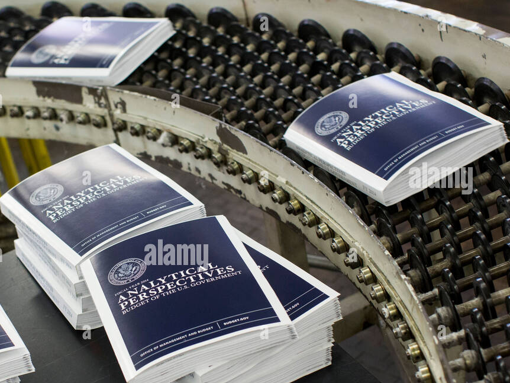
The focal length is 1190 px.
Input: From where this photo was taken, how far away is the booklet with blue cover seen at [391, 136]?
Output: Around 173cm
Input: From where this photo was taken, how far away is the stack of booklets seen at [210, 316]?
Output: Around 153cm
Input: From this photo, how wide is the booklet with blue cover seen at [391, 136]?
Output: Around 19cm
